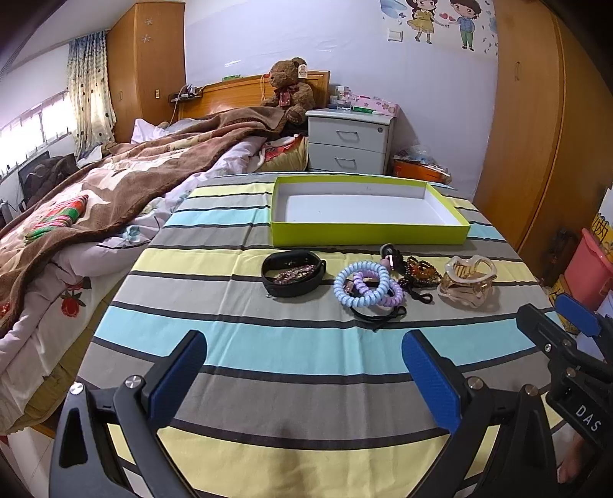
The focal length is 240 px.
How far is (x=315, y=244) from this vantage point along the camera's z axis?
28.0 cm

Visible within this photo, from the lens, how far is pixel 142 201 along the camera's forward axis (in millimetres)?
503

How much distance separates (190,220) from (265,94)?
1528 millimetres

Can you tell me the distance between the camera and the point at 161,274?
0.246 metres

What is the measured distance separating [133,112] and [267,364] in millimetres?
2400

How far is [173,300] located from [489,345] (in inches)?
12.83

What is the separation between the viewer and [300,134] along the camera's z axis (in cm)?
111.3

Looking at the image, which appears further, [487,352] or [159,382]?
[487,352]

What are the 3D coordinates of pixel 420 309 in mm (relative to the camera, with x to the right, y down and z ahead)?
(117, 45, 211)

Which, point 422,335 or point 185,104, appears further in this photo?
point 185,104

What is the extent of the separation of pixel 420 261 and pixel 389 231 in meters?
0.052

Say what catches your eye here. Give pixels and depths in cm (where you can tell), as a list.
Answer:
- brown blanket [115,192]: 58.2 cm
- black band [293,274]
- shallow lime-green box [368,234]: 27.2 cm
- white nightstand [349,140]: 98.8 cm

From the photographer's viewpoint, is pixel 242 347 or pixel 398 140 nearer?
pixel 242 347

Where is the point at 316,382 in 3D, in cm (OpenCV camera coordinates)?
(1.0, 8.9, 16.0)

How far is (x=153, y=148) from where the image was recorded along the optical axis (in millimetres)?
1073

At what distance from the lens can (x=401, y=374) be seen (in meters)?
0.161

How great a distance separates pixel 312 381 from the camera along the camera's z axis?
0.526 feet

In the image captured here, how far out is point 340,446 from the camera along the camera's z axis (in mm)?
121
